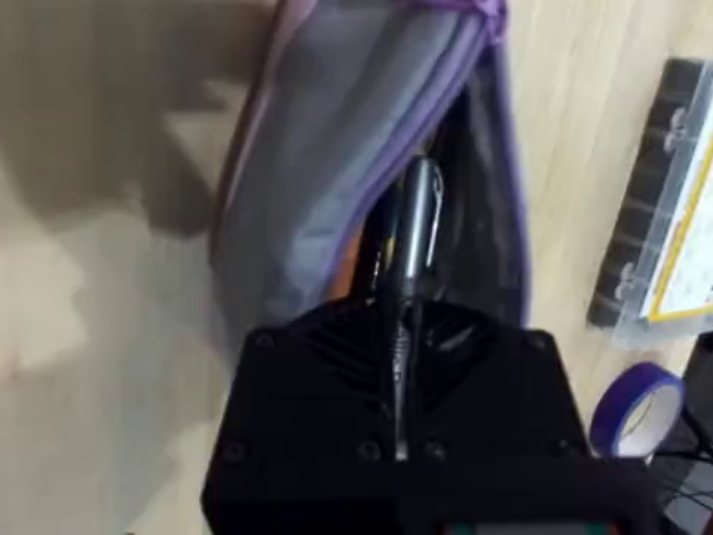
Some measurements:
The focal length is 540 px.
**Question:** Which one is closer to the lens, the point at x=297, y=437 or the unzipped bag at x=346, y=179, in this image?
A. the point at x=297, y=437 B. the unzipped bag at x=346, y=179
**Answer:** A.

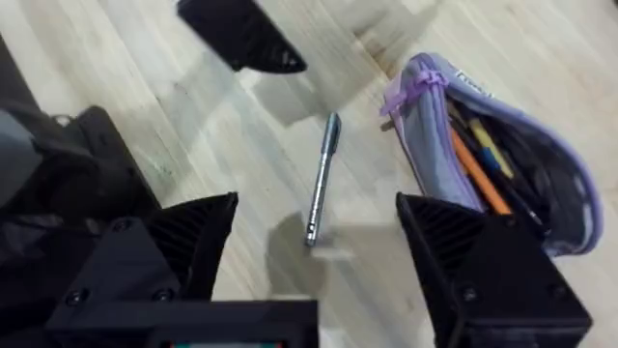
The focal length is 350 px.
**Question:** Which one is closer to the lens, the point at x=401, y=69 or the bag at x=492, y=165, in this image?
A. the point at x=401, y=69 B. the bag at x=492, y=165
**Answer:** B.

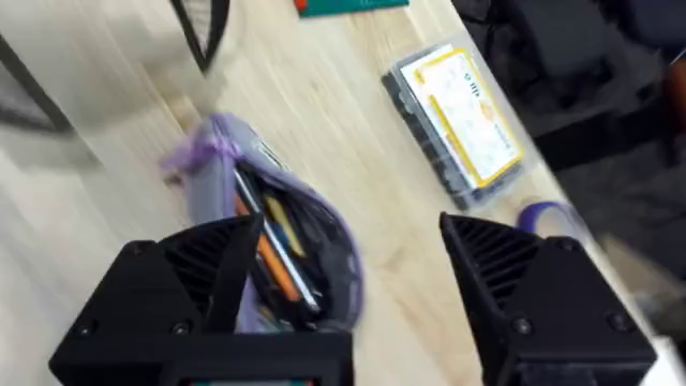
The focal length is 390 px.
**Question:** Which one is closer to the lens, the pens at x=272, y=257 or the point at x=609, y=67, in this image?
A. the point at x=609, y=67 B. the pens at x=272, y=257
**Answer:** B.

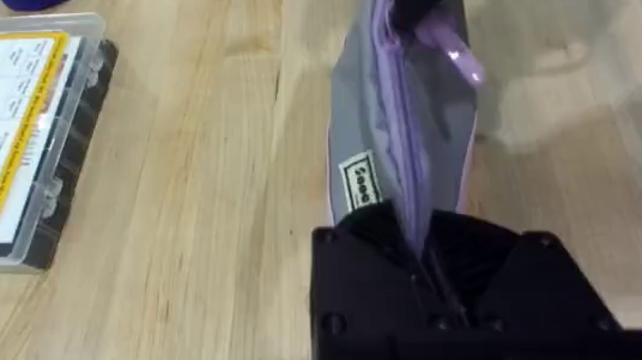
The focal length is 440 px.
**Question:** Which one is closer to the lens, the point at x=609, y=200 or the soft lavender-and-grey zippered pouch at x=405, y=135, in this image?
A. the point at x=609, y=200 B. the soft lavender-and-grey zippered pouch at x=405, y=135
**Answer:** B.

